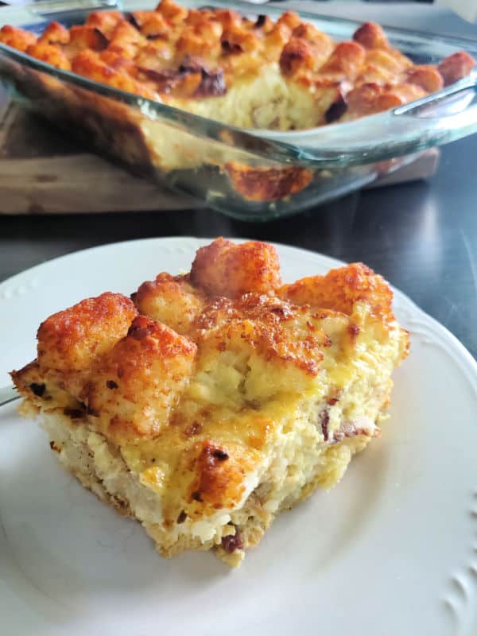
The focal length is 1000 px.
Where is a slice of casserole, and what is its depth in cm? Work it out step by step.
Location: (215, 391)
Endpoints: (47, 432), (406, 343)
Size in pixels = sqrt((406 - 47)^2 + (432 - 343)^2) = 370 px
Real size: about 10.0 cm
Depth = focal length * real size / size in pixels = 1000 * 10.0 / 370 = 27.0 cm
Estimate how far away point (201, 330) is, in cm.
27.8
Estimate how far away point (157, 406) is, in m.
0.26
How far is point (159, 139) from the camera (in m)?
0.38
